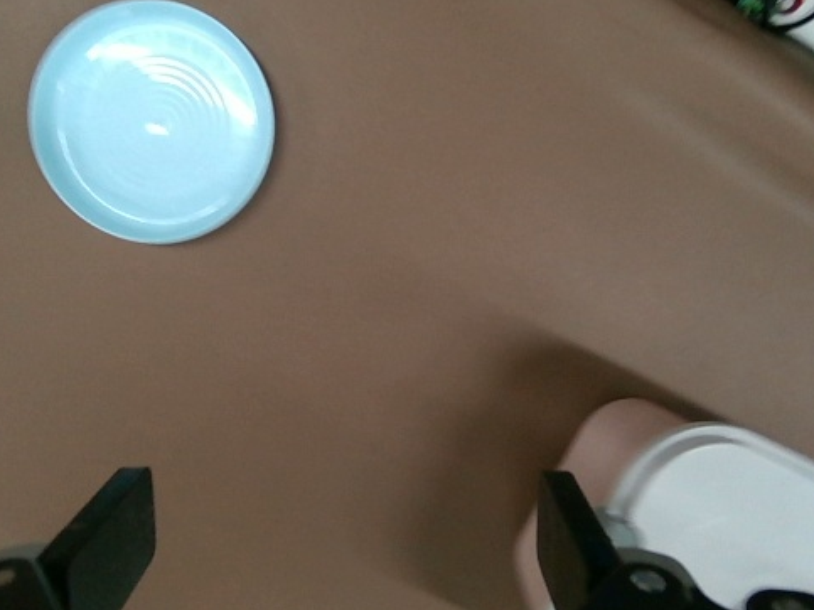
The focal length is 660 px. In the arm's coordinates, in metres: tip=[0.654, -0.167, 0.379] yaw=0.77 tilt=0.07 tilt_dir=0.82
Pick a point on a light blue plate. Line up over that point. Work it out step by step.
Light blue plate: at (150, 101)
Where the gripper would land: (340, 296)
Error right in the image ≈ -0.146 m
Error up in the image ≈ 0.160 m
Image right, in the arm's axes = (cos(yaw), sin(yaw)) = (cos(0.77), sin(0.77)) = (0.718, 0.696)
Image up, in the arm's axes = (-sin(yaw), cos(yaw)) = (-0.696, 0.718)
Move = error right × image right + error up × image up = -0.146 × (0.718, 0.696) + 0.160 × (-0.696, 0.718) = (-0.216, 0.013) m
Goal = tip + move = (0.654, -0.167) + (-0.216, 0.013) = (0.438, -0.154) m
Distance to move = √((-0.216)² + 0.013²) = 0.216 m
Lined up before moving (within 0.02 m)? 0.216 ≥ 0.02, so no
